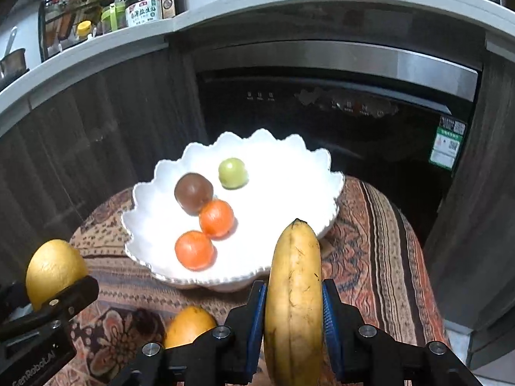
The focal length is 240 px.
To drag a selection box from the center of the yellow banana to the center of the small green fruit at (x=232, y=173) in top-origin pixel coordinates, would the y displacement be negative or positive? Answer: negative
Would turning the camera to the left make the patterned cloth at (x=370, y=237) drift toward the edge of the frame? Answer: yes
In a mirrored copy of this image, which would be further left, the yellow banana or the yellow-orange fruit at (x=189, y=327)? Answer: the yellow banana
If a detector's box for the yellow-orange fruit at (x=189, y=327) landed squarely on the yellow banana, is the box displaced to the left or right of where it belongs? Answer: right
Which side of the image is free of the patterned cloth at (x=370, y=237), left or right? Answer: left
